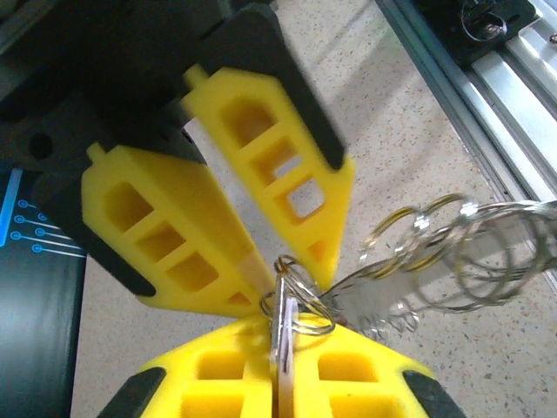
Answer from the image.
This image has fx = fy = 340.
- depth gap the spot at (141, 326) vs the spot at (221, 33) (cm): 45
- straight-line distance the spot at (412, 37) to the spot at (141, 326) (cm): 54
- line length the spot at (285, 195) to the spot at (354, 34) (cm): 42
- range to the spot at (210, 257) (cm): 9
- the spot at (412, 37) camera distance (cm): 38
